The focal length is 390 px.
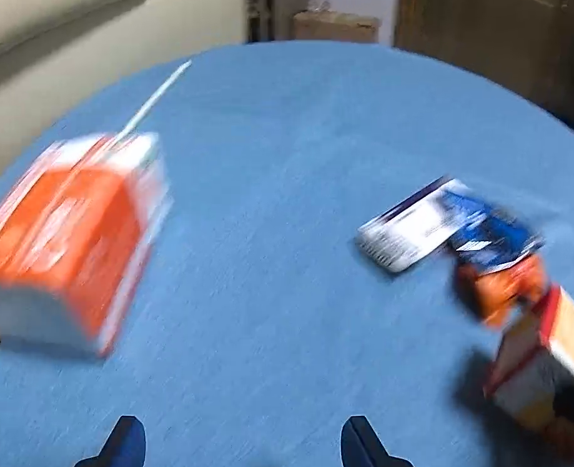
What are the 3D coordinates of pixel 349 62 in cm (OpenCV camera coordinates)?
(10.5, -27.9, 57.4)

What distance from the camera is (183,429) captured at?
165 millimetres

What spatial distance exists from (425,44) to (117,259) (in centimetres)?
268.7

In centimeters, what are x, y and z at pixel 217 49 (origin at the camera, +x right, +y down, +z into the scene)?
(-10.9, -33.1, 61.8)

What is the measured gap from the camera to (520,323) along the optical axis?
6.71 inches

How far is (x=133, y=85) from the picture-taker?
497 millimetres

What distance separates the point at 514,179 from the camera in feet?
1.170

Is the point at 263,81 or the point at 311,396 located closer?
the point at 311,396

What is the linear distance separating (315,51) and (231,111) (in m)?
0.289

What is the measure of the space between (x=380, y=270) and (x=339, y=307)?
43 mm

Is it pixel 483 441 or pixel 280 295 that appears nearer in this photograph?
pixel 483 441

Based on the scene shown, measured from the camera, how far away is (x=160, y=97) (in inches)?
17.81

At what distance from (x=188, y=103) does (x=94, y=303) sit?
327 mm

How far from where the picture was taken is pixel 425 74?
0.578 m

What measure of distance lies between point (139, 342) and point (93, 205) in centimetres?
8.3

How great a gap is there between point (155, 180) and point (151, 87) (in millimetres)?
315

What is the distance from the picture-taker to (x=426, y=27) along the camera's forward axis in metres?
2.190

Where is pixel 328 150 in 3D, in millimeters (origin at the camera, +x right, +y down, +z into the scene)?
(39, -79, 354)

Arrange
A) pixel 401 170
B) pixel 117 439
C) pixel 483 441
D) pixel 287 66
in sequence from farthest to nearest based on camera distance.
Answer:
pixel 287 66, pixel 401 170, pixel 483 441, pixel 117 439

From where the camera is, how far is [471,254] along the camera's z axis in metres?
0.239

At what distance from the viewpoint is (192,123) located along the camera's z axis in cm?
39.3

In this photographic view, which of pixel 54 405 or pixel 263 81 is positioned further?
pixel 263 81

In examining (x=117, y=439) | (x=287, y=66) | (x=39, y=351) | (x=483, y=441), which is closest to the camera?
(x=117, y=439)
